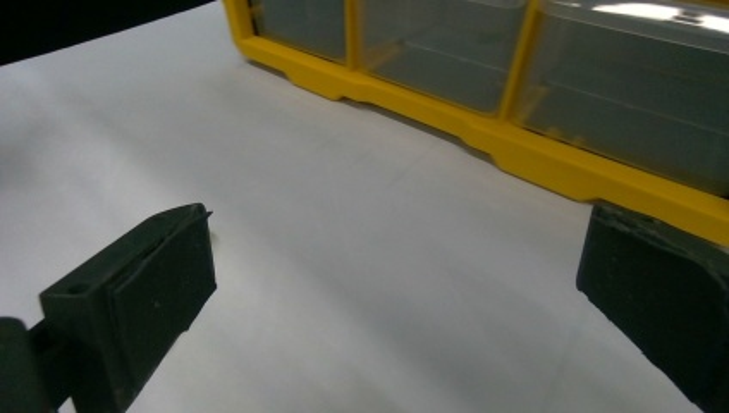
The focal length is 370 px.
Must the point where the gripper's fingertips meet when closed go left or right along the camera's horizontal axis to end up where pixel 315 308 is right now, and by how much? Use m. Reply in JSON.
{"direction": "left", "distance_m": 0.031}

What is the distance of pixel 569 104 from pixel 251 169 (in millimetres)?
193

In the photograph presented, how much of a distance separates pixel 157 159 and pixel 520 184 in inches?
9.42

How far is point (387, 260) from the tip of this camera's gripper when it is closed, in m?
0.082

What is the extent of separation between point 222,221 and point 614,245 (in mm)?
189

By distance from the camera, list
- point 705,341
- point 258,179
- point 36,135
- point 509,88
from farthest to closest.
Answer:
1. point 36,135
2. point 258,179
3. point 509,88
4. point 705,341

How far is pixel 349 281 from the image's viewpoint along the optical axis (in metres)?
0.184

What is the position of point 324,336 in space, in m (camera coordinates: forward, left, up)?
(0.164, 0.017, -0.057)

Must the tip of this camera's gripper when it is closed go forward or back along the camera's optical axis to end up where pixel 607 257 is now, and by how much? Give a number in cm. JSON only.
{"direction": "back", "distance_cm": 3.1}

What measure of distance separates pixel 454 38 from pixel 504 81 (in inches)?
1.53

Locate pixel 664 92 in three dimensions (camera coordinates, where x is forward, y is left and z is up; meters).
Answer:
(0.170, -0.139, 0.053)

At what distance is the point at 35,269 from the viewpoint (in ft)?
0.626

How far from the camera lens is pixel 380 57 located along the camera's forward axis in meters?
0.262

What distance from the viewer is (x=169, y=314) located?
7.2 centimetres

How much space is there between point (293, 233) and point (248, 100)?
153mm

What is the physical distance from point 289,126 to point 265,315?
0.154m

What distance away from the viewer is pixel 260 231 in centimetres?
20.7

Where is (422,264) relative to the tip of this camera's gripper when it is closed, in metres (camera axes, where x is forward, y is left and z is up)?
(0.077, -0.021, -0.020)

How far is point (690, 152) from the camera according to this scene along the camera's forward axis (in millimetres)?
177

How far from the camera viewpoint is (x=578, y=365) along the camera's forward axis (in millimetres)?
152

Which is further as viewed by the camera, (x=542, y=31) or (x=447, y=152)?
(x=447, y=152)

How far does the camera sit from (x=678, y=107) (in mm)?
170

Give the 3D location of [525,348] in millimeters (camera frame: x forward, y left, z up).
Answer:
(158, -69, -60)

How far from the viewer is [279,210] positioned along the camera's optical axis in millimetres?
218

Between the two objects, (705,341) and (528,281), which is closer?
(705,341)

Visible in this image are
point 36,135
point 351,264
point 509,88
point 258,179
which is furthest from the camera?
point 36,135

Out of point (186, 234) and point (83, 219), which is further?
point (83, 219)
